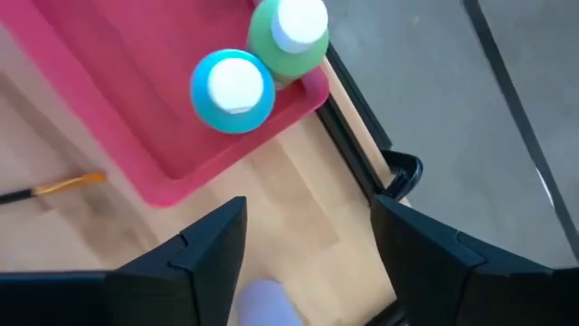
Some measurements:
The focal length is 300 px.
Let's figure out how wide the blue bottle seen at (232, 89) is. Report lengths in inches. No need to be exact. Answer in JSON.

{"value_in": 2}

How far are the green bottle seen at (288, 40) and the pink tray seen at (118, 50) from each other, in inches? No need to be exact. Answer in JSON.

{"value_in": 8}

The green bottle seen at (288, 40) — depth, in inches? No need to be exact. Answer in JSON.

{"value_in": 6}

